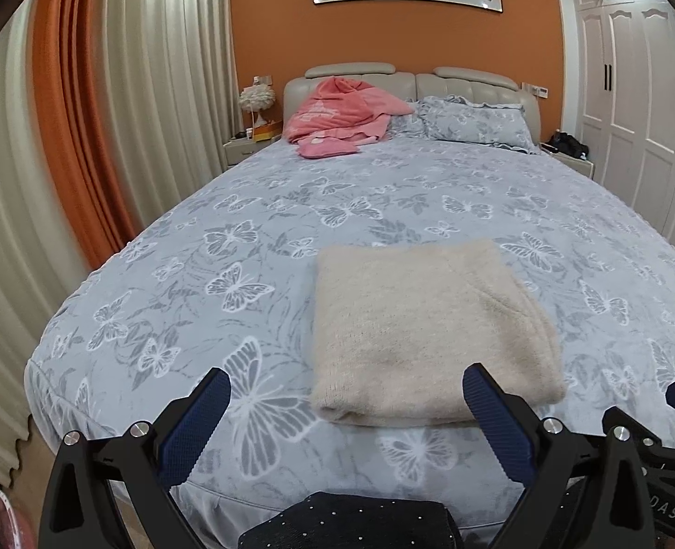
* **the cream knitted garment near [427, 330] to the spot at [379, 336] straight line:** 4.4 centimetres
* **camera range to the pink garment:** 133.2 centimetres
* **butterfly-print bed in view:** 1
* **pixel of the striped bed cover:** not in view
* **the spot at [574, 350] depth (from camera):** 25.5 centimetres
